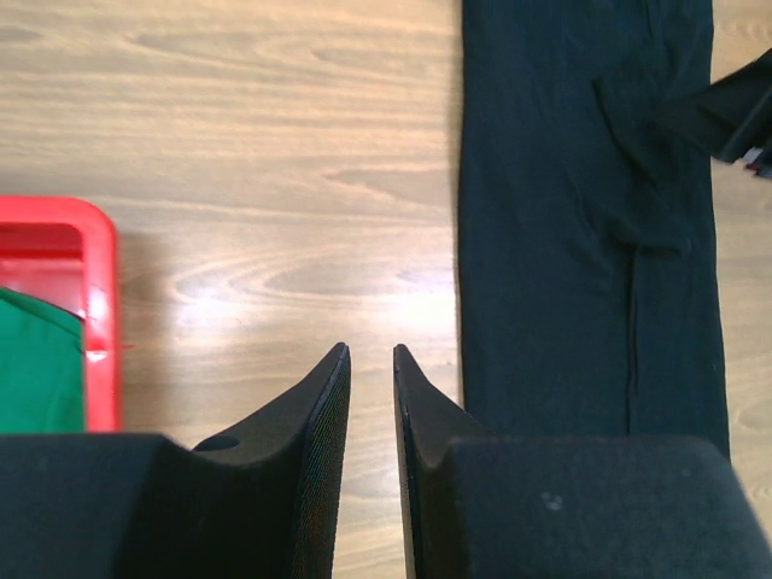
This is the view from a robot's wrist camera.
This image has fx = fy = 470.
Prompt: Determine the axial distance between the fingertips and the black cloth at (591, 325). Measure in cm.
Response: 14.8 cm

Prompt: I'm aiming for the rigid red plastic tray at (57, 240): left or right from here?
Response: left

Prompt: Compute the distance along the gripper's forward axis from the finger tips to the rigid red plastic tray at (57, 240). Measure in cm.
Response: 10.4 cm

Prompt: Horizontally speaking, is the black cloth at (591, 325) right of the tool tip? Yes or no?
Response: yes

